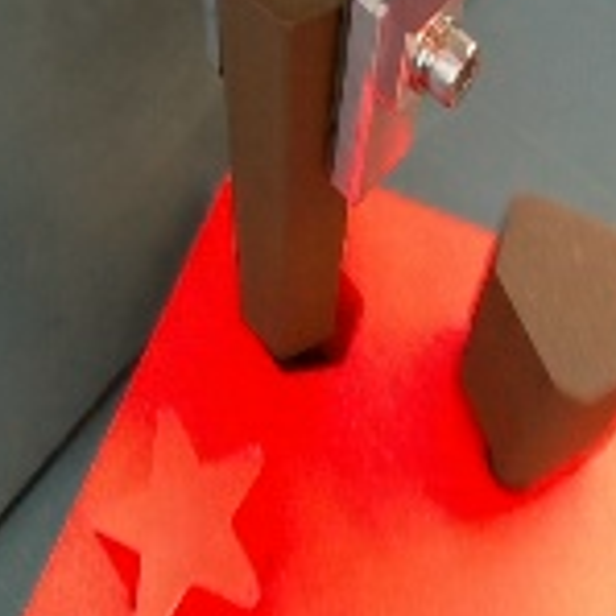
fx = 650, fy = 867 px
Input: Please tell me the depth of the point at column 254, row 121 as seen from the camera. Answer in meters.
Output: 0.137m or so.
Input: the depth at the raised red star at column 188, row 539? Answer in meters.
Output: Its depth is about 0.125m.
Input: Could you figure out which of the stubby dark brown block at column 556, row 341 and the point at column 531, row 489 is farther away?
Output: The point at column 531, row 489 lies farther out.
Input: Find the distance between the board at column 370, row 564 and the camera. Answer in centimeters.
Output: Roughly 17.6cm from the viewpoint.
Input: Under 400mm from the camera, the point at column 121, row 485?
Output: yep
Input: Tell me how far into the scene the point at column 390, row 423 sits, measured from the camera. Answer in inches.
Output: I'd estimate 7.5in.
